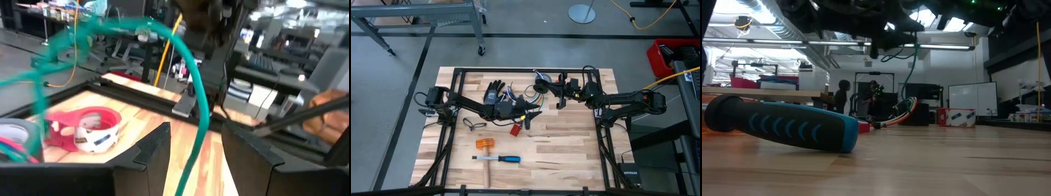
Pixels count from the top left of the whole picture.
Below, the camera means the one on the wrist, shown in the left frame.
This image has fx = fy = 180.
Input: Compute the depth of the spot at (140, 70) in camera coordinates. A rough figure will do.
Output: roughly 279cm
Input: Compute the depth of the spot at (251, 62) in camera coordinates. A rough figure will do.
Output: roughly 82cm
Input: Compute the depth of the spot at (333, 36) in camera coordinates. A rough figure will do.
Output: roughly 299cm
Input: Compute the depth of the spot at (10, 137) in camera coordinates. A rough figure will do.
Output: roughly 25cm
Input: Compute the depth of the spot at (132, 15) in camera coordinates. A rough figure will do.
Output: roughly 310cm
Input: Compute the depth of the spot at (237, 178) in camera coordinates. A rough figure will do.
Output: roughly 8cm
